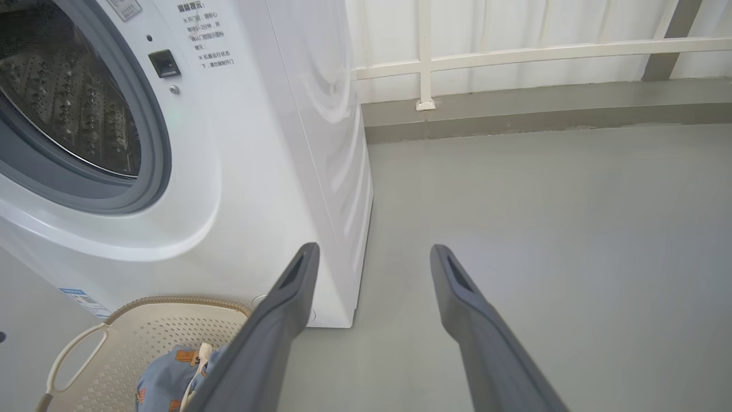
Input: Point to the steel drum, then give the depth in mm.
Output: column 74, row 109, 521 mm
Input: Where in the image can you see the white railing?
Output: column 514, row 54
Input: Verify: the surface at column 609, row 79 has smaller depth from the camera than the surface at column 83, row 292. True or false?
Output: false
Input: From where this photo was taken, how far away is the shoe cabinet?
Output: not in view
